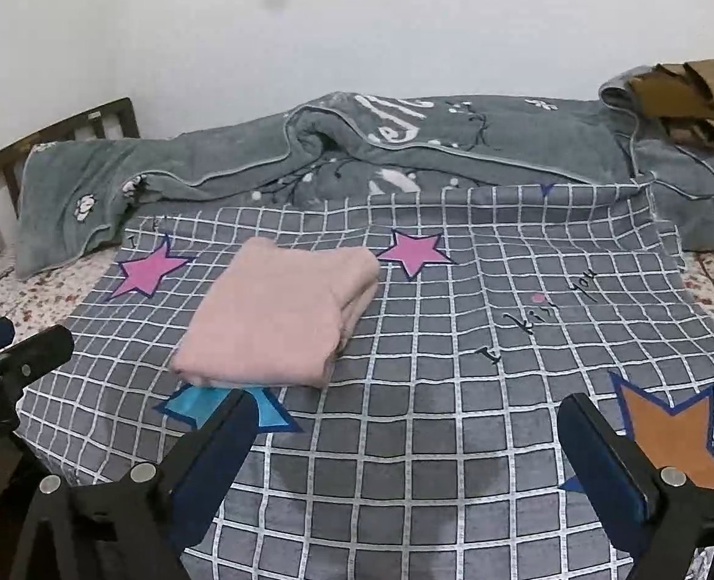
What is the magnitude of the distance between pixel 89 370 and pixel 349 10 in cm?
98.6

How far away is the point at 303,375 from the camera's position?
339 mm

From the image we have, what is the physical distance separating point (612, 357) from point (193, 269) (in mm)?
614

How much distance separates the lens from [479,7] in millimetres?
722

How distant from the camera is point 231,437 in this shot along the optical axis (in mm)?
92

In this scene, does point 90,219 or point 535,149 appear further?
point 90,219

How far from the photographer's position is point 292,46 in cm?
89.7

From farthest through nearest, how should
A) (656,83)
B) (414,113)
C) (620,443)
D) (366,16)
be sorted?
1. (366,16)
2. (414,113)
3. (656,83)
4. (620,443)

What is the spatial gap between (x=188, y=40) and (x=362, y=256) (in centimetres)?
104.0

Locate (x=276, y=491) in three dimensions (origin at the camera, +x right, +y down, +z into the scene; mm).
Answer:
(-74, 173, 291)

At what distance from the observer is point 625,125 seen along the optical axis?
529 mm

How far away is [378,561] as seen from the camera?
0.237 metres

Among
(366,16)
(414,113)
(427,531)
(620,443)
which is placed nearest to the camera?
(620,443)

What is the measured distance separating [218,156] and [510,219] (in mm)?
597

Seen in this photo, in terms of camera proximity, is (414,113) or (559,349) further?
(414,113)

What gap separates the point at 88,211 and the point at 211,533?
2.606ft

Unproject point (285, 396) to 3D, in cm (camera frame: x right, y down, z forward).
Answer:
(-7.1, 10.3, 35.6)

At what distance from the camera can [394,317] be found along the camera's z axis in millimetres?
445

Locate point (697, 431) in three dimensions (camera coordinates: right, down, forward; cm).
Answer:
(30.5, 13.3, 22.2)

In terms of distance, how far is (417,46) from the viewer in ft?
2.713

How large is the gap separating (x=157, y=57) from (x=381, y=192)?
101.6cm

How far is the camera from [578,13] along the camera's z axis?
652 mm
